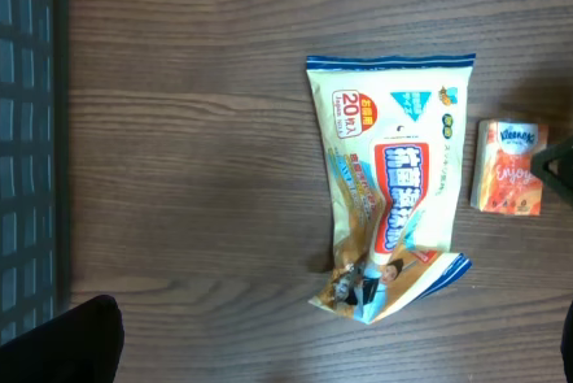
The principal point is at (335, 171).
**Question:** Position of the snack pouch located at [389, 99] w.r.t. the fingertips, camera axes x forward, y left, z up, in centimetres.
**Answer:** 23.2, -4.4, 8.9

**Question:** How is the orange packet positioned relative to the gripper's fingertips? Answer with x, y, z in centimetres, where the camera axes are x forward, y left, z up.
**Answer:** 24.4, -14.1, 1.9

